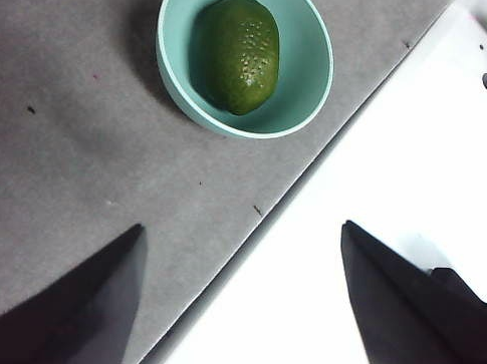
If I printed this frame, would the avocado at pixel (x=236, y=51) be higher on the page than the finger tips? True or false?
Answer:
True.
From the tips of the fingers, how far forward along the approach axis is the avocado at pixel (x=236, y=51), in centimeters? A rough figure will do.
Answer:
It's 18 cm.
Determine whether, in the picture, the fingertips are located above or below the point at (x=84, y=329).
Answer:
In the picture, the fingertips are above the point at (x=84, y=329).
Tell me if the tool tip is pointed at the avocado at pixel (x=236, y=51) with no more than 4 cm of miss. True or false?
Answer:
True.
